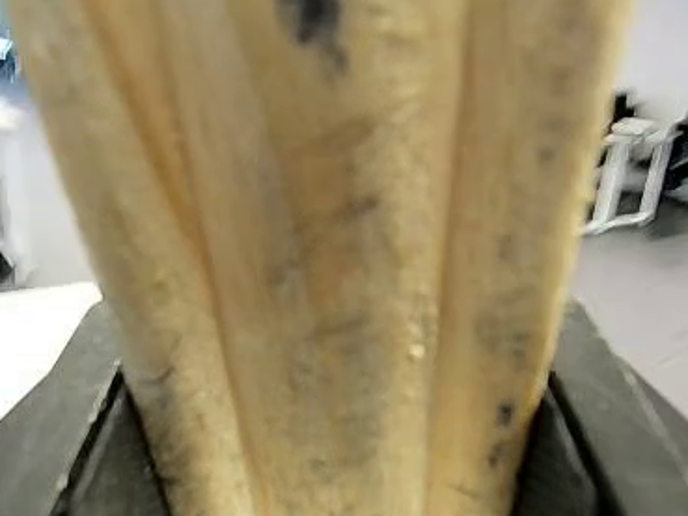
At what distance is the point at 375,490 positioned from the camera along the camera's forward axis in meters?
0.068

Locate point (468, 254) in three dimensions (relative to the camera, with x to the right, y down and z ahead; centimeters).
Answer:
(1.2, 0.0, 5.6)

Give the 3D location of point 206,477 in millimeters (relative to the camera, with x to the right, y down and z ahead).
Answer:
(-16, 26, 68)

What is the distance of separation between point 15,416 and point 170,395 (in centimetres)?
1.6

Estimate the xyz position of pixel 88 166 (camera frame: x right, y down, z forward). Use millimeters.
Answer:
(-25, -9, 54)

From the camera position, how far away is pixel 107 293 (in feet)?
0.194

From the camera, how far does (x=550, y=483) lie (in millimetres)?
61

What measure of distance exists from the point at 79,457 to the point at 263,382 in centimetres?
1.9

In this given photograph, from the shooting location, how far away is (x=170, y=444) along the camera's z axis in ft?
0.217

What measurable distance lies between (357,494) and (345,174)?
0.039 m

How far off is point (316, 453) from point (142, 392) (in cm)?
2.1

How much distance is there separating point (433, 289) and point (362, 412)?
0.016 metres

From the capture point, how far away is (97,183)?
2.14 inches

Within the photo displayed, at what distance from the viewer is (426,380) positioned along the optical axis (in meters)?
0.061

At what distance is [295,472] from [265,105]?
0.138ft

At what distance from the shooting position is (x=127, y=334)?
0.060 meters

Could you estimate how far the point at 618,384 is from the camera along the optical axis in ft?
0.203

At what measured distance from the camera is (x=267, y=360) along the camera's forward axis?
0.060 metres
